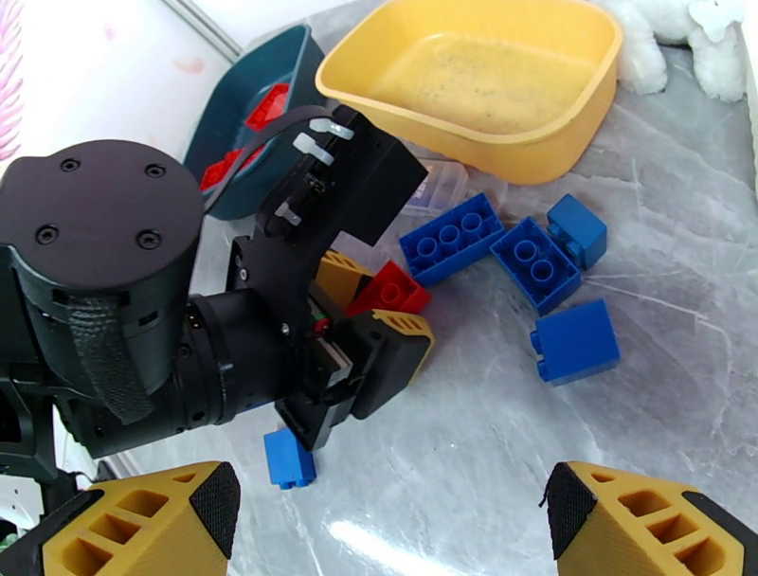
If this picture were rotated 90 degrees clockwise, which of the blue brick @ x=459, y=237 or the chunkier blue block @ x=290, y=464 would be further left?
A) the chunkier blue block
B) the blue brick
A) the chunkier blue block
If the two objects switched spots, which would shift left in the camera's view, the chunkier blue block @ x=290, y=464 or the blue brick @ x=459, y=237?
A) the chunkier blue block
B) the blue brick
B) the blue brick
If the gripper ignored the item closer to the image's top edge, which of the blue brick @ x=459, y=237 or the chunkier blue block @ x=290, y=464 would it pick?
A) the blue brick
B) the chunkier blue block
B) the chunkier blue block
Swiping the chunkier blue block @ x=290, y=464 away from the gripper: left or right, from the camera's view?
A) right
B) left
B) left
